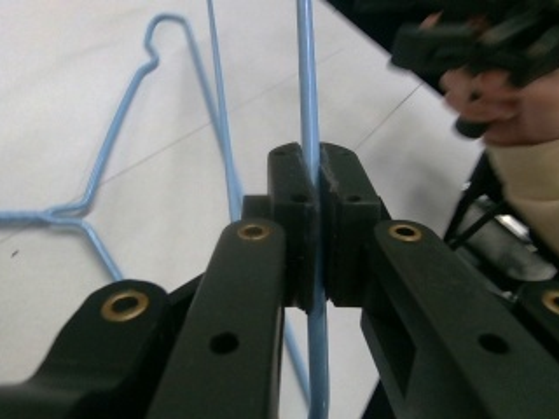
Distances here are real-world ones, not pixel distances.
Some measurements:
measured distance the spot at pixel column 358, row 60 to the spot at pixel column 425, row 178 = 165 mm
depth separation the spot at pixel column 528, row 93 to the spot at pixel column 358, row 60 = 184 mm
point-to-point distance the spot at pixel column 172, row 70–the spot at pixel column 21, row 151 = 130 mm
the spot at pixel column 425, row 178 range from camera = 361 mm
